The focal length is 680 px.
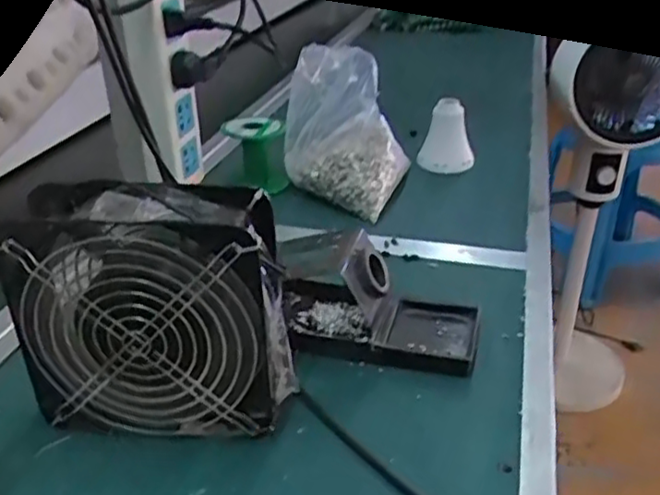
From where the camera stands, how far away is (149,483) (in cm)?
39.5

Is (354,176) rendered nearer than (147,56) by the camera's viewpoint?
No

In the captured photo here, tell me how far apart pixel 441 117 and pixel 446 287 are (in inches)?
12.49

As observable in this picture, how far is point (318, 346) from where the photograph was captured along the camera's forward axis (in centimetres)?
49.3

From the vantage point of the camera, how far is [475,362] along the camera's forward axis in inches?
18.81

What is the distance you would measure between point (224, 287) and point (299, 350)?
0.141m

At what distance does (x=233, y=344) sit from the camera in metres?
0.386

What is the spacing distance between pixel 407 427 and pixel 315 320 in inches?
4.74

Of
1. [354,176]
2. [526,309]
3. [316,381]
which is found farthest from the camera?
[354,176]

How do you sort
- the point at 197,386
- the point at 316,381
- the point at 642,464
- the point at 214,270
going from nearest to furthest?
the point at 214,270 → the point at 197,386 → the point at 316,381 → the point at 642,464

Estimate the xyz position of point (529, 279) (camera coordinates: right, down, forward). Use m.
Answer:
(0.169, 0.027, 0.574)

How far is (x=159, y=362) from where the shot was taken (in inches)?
15.50

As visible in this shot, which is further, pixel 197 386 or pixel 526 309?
pixel 526 309

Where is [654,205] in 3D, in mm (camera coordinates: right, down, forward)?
(1130, -146, 2365)

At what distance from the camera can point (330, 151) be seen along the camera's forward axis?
706 mm

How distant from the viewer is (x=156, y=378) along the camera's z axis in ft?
1.310

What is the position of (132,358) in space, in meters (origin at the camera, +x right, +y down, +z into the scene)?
(-0.115, 0.065, 0.396)

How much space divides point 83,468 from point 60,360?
6.6cm

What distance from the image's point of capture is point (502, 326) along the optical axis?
51.2 centimetres

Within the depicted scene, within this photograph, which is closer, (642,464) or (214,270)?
(214,270)

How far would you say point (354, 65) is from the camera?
68.9cm

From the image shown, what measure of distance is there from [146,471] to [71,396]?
66mm

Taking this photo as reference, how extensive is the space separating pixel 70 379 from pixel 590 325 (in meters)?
1.584
